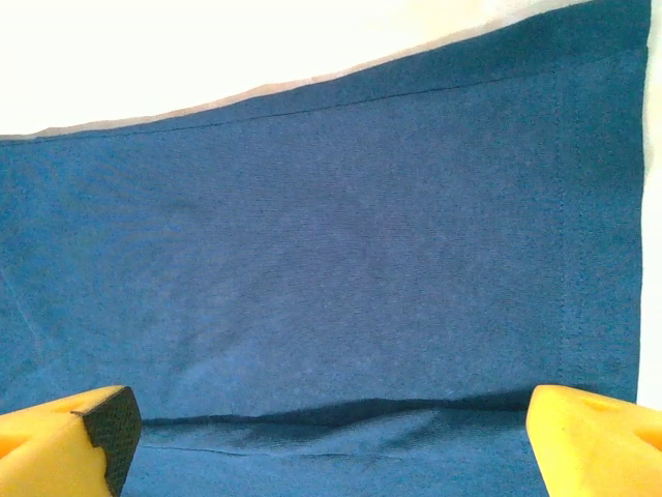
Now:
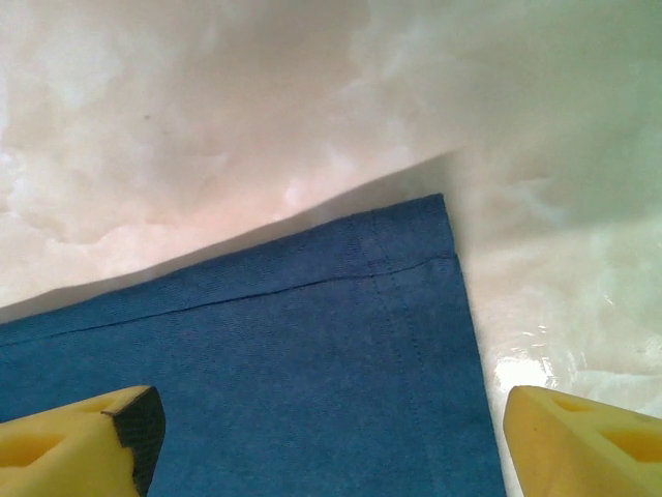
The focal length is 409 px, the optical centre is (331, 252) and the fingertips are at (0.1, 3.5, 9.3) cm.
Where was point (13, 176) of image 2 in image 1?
out of view
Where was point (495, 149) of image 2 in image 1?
out of view
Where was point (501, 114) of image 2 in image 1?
out of view
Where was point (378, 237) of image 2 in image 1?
[572, 25]
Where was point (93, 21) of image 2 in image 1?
out of view
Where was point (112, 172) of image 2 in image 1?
out of view
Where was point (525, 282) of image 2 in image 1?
out of view
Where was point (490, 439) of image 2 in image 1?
[636, 264]
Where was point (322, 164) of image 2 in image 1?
out of view
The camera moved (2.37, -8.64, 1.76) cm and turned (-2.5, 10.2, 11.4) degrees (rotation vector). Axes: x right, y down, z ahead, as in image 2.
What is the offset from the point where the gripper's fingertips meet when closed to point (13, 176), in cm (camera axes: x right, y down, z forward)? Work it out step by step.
Same point in image 1: out of view, so can't triangulate
Estimated depth ≈ 13.7 cm
Right of the camera ≈ -10.8 cm
Down from the camera ≈ -2.6 cm
Offset = (right, down, depth) − fingertips = (-10.8, -2.6, 13.7) − (0.1, 3.5, 9.3) = (-10.9, -6.1, 4.4) cm
Would the fingertips close on that exact spot? no
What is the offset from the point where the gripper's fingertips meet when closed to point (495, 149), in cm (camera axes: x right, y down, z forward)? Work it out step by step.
Same point in image 1: out of view, so can't triangulate
Estimated depth ≈ 11.5 cm
Right of the camera = (x − centre x) × depth / focal length = (495 − 331) × 11.5 / 409 = 4.6 cm
Down from the camera = (y − centre y) × depth / focal length = (149 − 252) × 11.5 / 409 = -2.9 cm
Offset = (right, down, depth) − fingertips = (4.6, -2.9, 11.5) − (0.1, 3.5, 9.3) = (4.5, -6.4, 2.2) cm
Would the fingertips close on that exact spot? no
